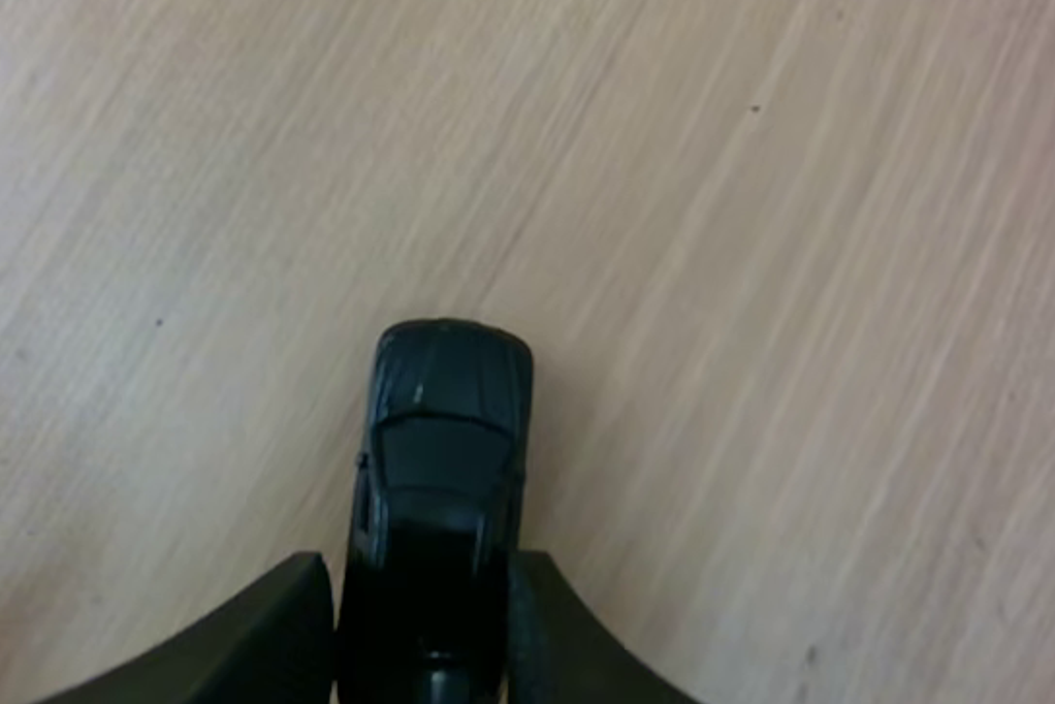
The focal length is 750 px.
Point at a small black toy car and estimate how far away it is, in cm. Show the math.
Pixel: (445, 468)
Edge pixels: (352, 523), (516, 540)
Size in pixels = √((516 - 352)² + (540 - 523)²) = 165 px
True size ≈ 2.5 cm
Depth = focal length · true size / size in pixels = 750 · 2.5 / 165 = 11.4 cm
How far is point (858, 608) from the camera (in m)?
0.13
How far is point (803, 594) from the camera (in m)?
0.13
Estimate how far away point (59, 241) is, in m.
0.14
